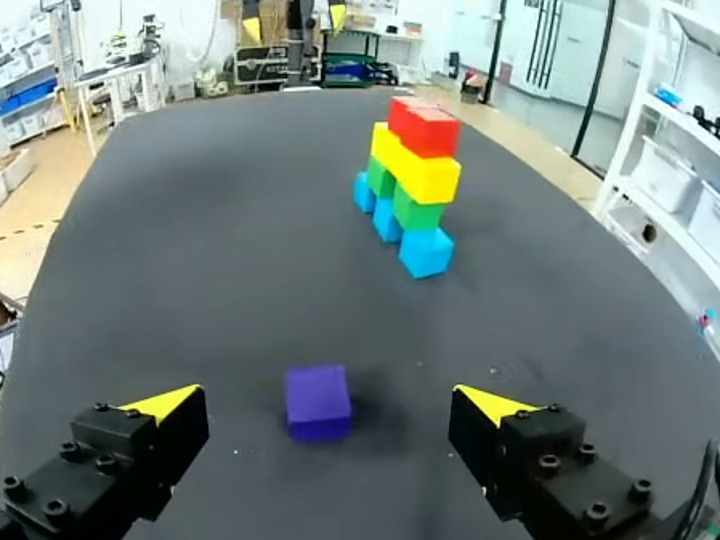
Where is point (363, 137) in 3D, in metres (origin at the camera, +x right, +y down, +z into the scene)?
(0.006, -0.201, 0.486)

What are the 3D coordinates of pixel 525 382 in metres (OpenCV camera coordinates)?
(0.113, 0.076, 0.203)

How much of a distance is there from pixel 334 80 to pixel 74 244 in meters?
3.997

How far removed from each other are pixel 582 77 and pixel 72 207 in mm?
4225

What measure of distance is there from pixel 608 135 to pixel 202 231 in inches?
156.34

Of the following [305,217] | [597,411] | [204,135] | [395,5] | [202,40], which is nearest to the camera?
[597,411]

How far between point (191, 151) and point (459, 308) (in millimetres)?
397

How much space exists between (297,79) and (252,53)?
4.207ft

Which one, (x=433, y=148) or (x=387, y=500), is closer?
(x=387, y=500)

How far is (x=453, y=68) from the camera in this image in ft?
14.611

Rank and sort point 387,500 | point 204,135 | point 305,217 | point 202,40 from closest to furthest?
point 387,500 < point 305,217 < point 204,135 < point 202,40

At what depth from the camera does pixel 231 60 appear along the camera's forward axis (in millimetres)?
3249

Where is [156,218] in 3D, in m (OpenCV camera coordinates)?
(-0.201, -0.052, 0.291)

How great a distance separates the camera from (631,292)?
290 mm

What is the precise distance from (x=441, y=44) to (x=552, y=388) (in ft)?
18.095

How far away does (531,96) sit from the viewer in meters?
3.501

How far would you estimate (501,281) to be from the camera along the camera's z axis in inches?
10.93

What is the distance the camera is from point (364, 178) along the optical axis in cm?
32.0

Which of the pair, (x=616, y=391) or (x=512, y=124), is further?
(x=512, y=124)

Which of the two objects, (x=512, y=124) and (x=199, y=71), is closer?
(x=199, y=71)

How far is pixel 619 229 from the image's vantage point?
1201 millimetres

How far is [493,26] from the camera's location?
351.0 centimetres

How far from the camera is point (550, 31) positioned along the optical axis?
2761 mm
